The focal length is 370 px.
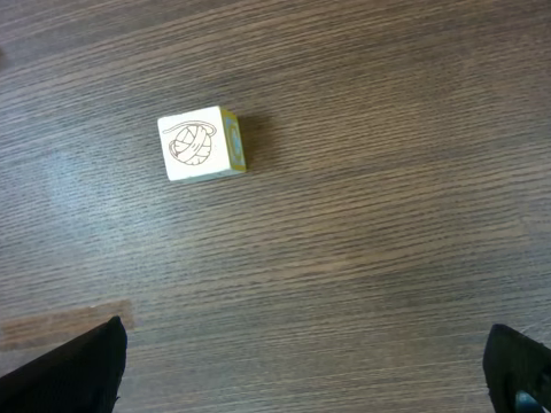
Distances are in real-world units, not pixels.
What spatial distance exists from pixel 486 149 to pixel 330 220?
86 millimetres

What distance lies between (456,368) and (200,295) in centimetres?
14.0

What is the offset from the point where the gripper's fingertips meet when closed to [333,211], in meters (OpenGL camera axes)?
(0.023, 0.032, -0.097)

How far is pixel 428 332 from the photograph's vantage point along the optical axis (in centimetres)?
18.5

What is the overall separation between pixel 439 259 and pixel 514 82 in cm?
9.6

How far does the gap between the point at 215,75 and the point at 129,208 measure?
3.41 inches

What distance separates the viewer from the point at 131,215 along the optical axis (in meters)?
0.212

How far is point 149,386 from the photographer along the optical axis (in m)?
0.214

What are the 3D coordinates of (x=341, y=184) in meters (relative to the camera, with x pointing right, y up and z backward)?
(0.034, 0.012, -0.190)

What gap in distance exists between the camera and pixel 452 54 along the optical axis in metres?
0.178

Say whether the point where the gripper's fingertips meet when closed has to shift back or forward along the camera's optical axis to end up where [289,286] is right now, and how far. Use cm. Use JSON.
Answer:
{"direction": "forward", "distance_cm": 10.3}

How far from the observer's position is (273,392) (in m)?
0.202

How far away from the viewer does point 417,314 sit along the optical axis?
18.6 centimetres

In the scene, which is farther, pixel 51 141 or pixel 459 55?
pixel 51 141

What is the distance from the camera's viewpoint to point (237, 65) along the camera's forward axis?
198 mm

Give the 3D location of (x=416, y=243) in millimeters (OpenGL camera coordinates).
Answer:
(72, -19, -185)

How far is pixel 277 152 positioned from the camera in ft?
0.643

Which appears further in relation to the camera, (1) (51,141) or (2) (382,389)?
(1) (51,141)

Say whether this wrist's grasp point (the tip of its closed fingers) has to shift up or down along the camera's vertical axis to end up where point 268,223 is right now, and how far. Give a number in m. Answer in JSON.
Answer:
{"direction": "up", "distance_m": 0.026}

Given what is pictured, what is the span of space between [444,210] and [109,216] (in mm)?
180

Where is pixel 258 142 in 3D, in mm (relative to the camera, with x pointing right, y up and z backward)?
(-8, 34, -197)

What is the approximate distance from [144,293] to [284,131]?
0.118 m

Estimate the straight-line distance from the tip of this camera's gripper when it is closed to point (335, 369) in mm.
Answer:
116

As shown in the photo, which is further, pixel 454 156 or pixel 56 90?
pixel 56 90

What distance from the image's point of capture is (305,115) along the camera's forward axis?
192 mm
